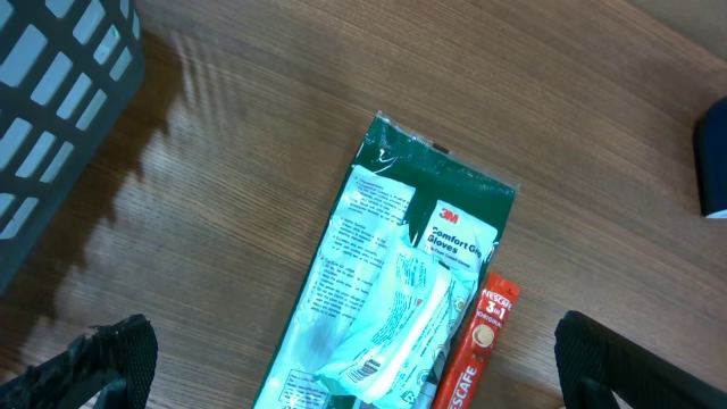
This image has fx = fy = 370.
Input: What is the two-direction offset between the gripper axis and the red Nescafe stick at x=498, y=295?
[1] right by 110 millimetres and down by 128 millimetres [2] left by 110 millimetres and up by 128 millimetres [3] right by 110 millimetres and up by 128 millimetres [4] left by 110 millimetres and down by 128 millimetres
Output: 1
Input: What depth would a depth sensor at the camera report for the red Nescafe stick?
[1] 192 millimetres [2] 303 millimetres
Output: 2
